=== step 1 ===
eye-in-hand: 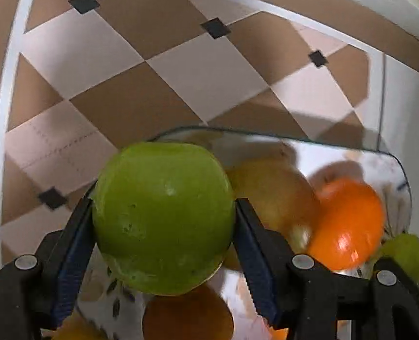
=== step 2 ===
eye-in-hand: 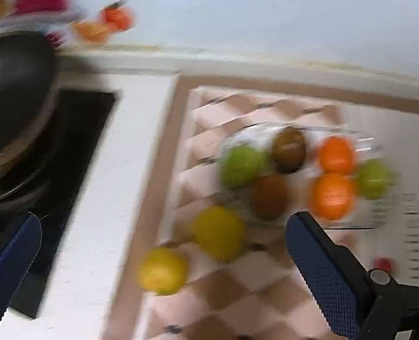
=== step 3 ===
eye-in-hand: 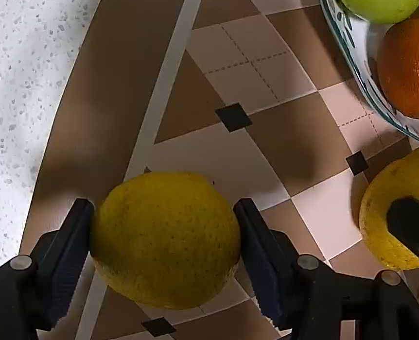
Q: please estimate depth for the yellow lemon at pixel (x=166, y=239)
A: 90 mm
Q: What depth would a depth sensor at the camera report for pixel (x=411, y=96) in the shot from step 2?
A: 501 mm
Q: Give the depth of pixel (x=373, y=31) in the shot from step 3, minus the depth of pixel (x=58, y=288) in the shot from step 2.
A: -182 mm
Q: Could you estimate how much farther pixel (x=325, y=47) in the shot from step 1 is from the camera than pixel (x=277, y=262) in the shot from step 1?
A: 119 mm
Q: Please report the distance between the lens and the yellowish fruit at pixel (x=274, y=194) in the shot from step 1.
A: 137 mm
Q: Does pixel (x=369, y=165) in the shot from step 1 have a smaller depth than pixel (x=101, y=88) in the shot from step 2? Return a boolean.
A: true
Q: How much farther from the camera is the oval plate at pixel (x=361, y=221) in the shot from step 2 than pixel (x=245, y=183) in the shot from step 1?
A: 226 mm
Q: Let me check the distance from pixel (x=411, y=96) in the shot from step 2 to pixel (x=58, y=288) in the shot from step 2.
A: 698 mm
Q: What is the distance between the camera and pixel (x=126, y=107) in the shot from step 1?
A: 162 mm
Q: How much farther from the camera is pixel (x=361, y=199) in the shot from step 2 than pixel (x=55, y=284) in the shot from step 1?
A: 328 mm
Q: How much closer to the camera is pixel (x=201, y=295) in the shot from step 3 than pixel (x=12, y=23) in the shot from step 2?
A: 344 mm
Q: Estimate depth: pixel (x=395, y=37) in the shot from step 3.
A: 121 mm
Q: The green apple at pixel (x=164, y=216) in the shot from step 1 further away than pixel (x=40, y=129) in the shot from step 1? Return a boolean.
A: false
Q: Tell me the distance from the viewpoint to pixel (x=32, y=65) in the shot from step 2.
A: 384 mm
